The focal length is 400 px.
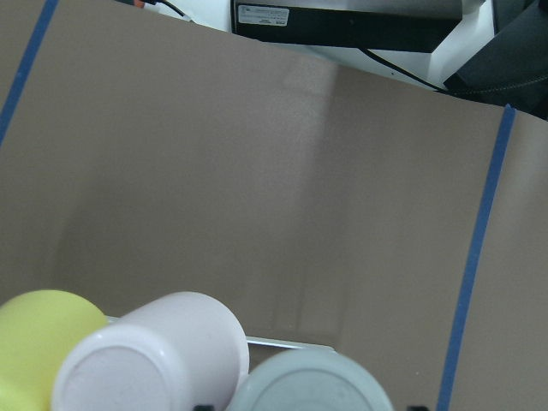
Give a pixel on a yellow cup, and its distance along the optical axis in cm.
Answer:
(38, 338), 17.8 cm

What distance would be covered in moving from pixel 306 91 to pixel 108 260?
212mm

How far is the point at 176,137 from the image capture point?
1.065 ft

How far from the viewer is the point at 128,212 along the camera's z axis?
31.5 centimetres

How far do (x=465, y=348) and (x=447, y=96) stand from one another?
0.21m

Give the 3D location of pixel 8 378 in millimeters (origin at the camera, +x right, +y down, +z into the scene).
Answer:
(-102, 66, 150)

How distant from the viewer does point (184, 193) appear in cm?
32.0

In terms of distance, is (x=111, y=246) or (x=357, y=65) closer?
(x=111, y=246)

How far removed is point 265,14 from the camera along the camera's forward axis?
1.297ft

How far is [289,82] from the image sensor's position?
0.34 m

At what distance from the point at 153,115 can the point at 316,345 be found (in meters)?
0.23

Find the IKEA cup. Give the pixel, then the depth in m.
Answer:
(308, 387), 0.136 m

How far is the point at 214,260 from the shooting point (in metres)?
0.31

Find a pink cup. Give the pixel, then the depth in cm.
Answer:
[154,353], 15.5 cm

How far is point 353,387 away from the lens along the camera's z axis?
5.26 inches

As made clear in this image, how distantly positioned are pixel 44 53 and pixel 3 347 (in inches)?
10.12

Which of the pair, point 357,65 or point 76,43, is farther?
point 357,65

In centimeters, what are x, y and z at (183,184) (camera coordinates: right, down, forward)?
(-7.4, -1.6, 32.0)

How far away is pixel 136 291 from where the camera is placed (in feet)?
1.01

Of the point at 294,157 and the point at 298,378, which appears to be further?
the point at 294,157
